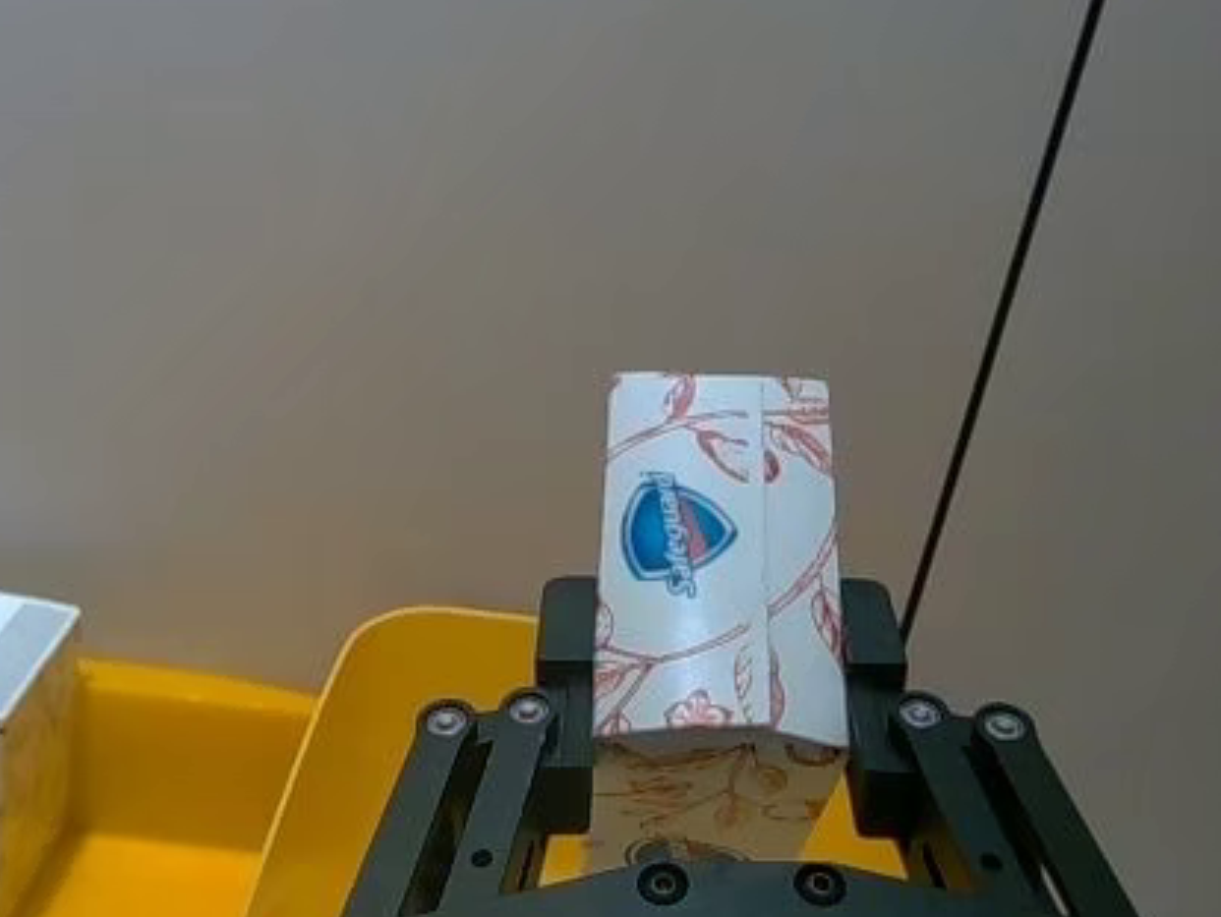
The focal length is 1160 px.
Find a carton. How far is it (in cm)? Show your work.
Pixel: (721, 732)
Endpoints: (599, 618), (838, 624)
Size in the image = √((838 − 599)² + (624 − 618)²) = 239 px
Physical size ≈ 3.2 cm
Depth = focal length × physical size ÷ size in the image = 1160 × 3.2 ÷ 239 = 15.5 cm
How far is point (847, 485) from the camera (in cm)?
40.6
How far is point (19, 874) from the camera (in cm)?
38.8
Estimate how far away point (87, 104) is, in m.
0.353
